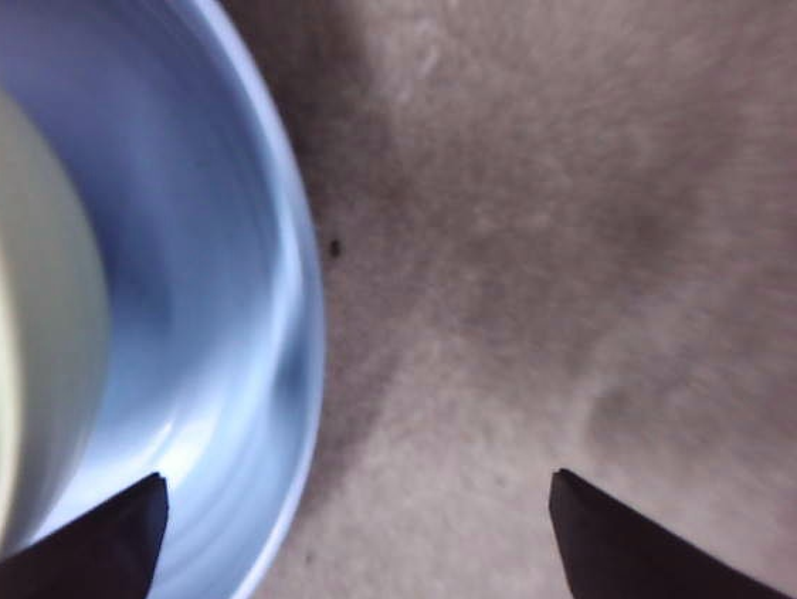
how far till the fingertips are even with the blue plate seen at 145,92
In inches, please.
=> 2.1 in
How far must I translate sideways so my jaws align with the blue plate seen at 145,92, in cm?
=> left: 5.0 cm
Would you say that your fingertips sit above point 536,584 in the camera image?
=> yes
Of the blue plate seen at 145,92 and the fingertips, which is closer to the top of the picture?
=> the blue plate seen at 145,92
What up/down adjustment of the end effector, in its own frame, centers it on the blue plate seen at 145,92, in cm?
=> up: 7.1 cm
